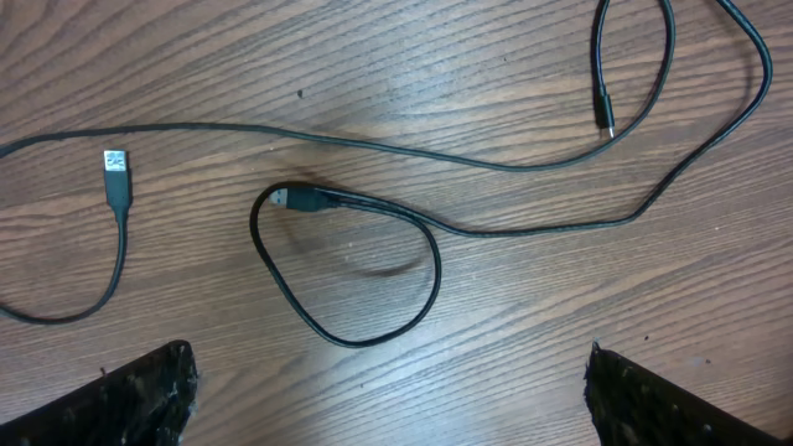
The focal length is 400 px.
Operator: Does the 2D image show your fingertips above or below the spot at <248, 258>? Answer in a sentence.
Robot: In the 2D image, the fingertips are below the spot at <248, 258>.
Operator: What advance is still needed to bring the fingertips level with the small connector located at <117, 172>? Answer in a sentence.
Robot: The approach-axis offset between the TCP and the small connector located at <117, 172> is 7.2 in.
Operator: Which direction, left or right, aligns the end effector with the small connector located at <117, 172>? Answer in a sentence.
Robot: Relative to my fingers, the small connector located at <117, 172> is on my left.
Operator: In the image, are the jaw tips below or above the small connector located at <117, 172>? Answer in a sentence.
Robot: The jaw tips appear below the small connector located at <117, 172> in the image.
